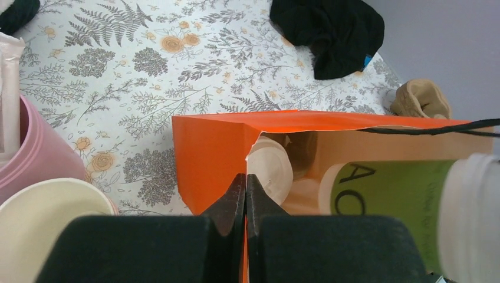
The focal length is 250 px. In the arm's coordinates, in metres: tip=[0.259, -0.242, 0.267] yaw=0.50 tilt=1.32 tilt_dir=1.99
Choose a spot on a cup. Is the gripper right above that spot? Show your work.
Cup: at (46, 206)
Where the gripper would land: (194, 226)
Gap right in the picture ≈ -0.152 m
Gap up in the picture ≈ 0.001 m
Picture right, in the arm's axes = (cos(yaw), sin(yaw)) = (cos(0.50), sin(0.50)) = (0.878, 0.479)
Picture up, in the arm's axes = (-sin(yaw), cos(yaw)) = (-0.479, 0.878)
Move = gap right × picture right + gap up × picture up = -0.152 × (0.878, 0.479) + 0.001 × (-0.479, 0.878) = (-0.134, -0.072) m
New position = tip + move = (0.259, -0.242) + (-0.134, -0.072) = (0.125, -0.314) m
Distance to move = √((-0.134)² + (-0.072)²) = 0.152 m
Lined up (within 0.02 m)? 0.152 ≥ 0.02, so no
